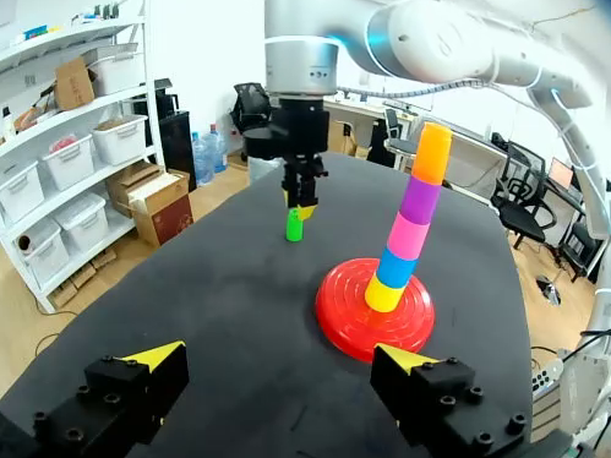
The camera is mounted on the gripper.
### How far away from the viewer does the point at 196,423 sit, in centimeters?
Estimated at 19.5 cm.

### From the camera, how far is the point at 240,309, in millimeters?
It's 334 mm away.

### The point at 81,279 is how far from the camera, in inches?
About 42.5 in.

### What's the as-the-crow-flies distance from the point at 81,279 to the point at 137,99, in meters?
Around 1.214 m, point to point.

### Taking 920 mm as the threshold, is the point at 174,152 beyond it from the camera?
yes

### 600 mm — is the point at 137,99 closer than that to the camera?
no

